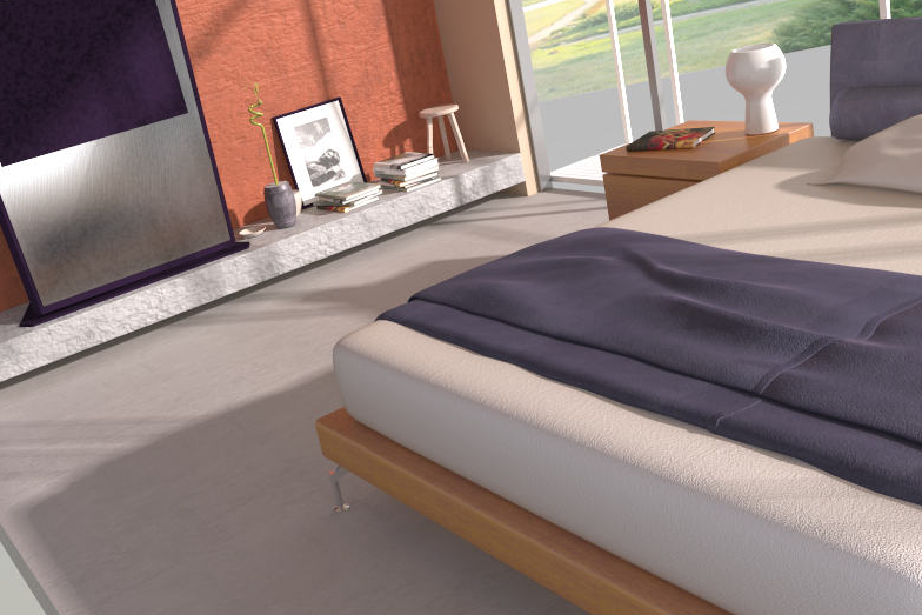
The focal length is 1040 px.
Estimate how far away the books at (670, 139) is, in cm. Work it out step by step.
Endpoints: (633, 141), (711, 136)
True span: about 32.7 cm
Span in the image = sqrt((711 - 633)^2 + (141 - 136)^2) = 78 px
Distance = focal length * true span / span in the image = 1040 * 32.7 / 78 = 436.0 cm
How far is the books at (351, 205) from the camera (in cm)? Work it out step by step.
Endpoints: (318, 208), (379, 199)
True span: about 35.0 cm
Span in the image = sqrt((379 - 318)^2 + (208 - 199)^2) = 62 px
Distance = focal length * true span / span in the image = 1040 * 35.0 / 62 = 587.1 cm
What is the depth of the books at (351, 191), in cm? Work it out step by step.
Endpoints: (316, 197), (379, 183)
True span: about 36.5 cm
Span in the image = sqrt((379 - 316)^2 + (197 - 183)^2) = 65 px
Distance = focal length * true span / span in the image = 1040 * 36.5 / 65 = 584.0 cm
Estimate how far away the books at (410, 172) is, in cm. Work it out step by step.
Endpoints: (375, 174), (438, 167)
True span: about 37.2 cm
Span in the image = sqrt((438 - 375)^2 + (174 - 167)^2) = 63 px
Distance = focal length * true span / span in the image = 1040 * 37.2 / 63 = 614.1 cm
